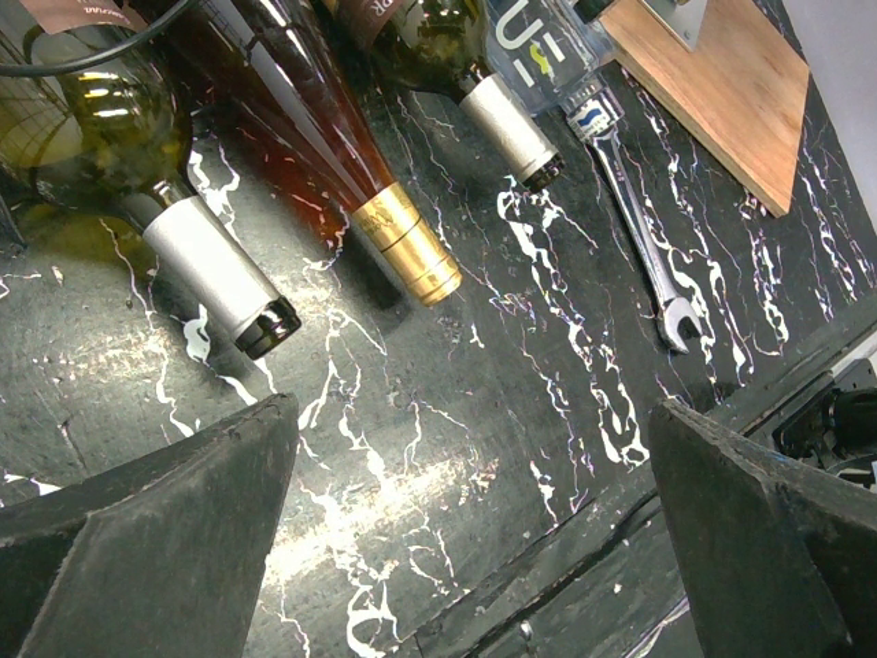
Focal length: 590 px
A cursor meant for the green wine bottle @ (85, 130) was placed on the wrench @ (594, 117) by mistake. Which direction, as seen in this photo, corrects it: left or right?
A. right
B. left
Answer:
B
If the wrench @ (594, 117) were packed so it is in the same image column as the green wine bottle @ (85, 130), would that mean pushing it right?
A. no
B. yes
Answer:
A
Moving straight at a fixed speed, which of the wrench @ (594, 117) or the green wine bottle @ (85, 130) would take the camera fewer seconds to touch?
A. the green wine bottle
B. the wrench
Answer:
A
